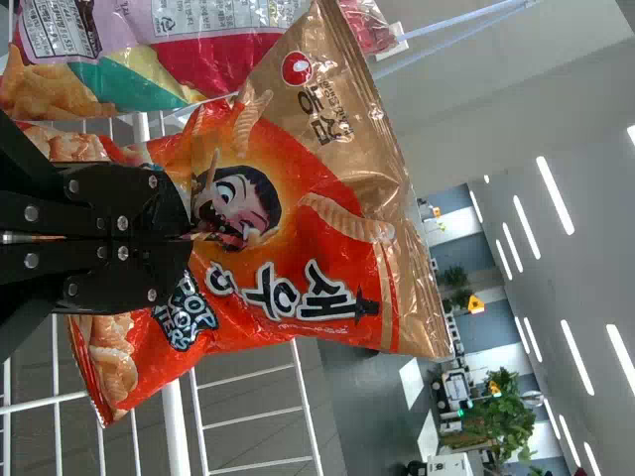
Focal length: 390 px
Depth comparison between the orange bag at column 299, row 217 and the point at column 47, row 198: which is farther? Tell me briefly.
Looks like the orange bag at column 299, row 217.

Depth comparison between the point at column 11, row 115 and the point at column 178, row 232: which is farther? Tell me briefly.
Looks like the point at column 11, row 115.

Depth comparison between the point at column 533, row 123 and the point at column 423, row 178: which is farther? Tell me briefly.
Looks like the point at column 423, row 178.

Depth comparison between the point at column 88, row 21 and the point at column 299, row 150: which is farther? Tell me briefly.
Looks like the point at column 88, row 21.

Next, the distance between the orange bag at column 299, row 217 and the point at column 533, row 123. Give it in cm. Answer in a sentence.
The distance is about 159.7 centimeters.

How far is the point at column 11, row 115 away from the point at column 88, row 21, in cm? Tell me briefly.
Estimated: 6.6 centimeters.

